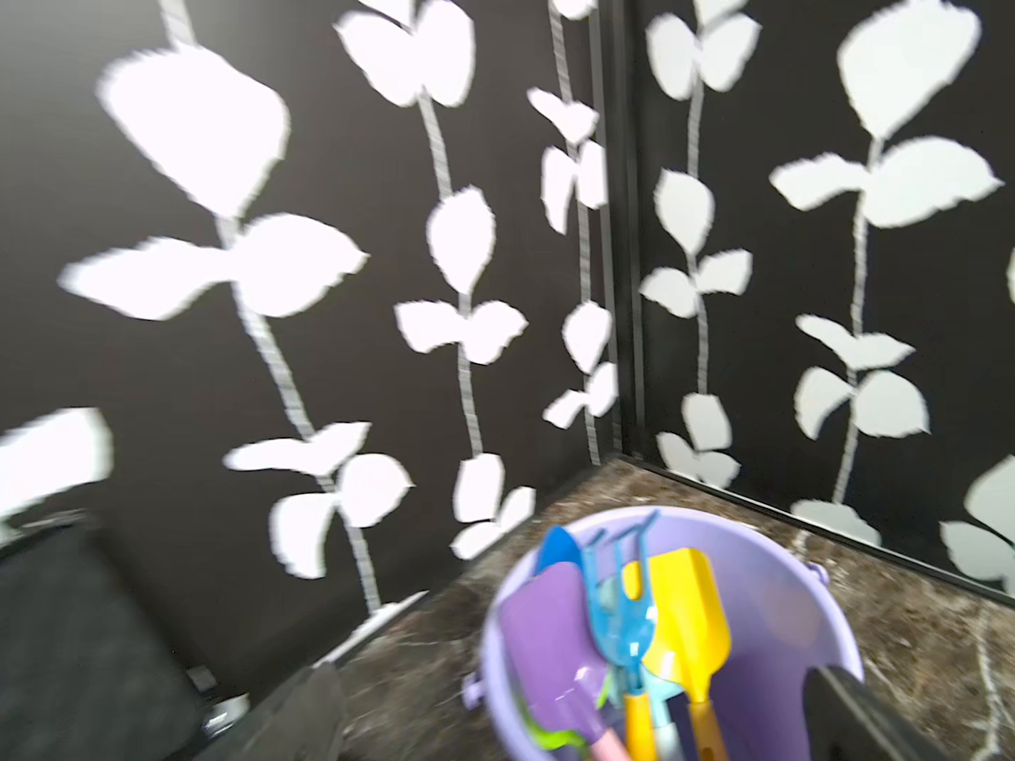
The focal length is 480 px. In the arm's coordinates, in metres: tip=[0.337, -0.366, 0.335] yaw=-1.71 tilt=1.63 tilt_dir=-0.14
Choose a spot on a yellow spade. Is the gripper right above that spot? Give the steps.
Yellow spade: pixel (690, 621)
Spot straight below the gripper: below the image
Error right in the image: about 0.068 m
Error up in the image: about 0.204 m
Image right, in the arm's axes = (cos(yaw), sin(yaw)) = (cos(-1.71), sin(-1.71)) = (-0.139, -0.990)
Image up, in the arm's axes = (-sin(yaw), cos(yaw)) = (0.990, -0.139)
Move = error right * image right + error up * image up = 0.068 * (-0.139, -0.990) + 0.204 * (0.990, -0.139) = (0.193, -0.096) m
Goal = tip + move = (0.337, -0.366) + (0.193, -0.096) = (0.530, -0.462) m
Distance to move = sqrt(0.193^2 + (-0.096)^2) = 0.216 m
Lined up (within 0.02 m)? 0.216 >= 0.02, so no
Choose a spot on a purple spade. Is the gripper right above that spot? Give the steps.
Purple spade: pixel (548, 652)
Spot straight below the gripper: below the image
Error right in the image: about -0.032 m
Error up in the image: about 0.162 m
Image right, in the arm's axes = (cos(yaw), sin(yaw)) = (cos(-1.71), sin(-1.71)) = (-0.139, -0.990)
Image up, in the arm's axes = (-sin(yaw), cos(yaw)) = (0.990, -0.139)
Move = error right * image right + error up * image up = -0.032 * (-0.139, -0.990) + 0.162 * (0.990, -0.139) = (0.165, 0.009) m
Goal = tip + move = (0.337, -0.366) + (0.165, 0.009) = (0.502, -0.357) m
Distance to move = sqrt(0.165^2 + 0.009^2) = 0.165 m
Lined up (within 0.02 m)? 0.165 >= 0.02, so no
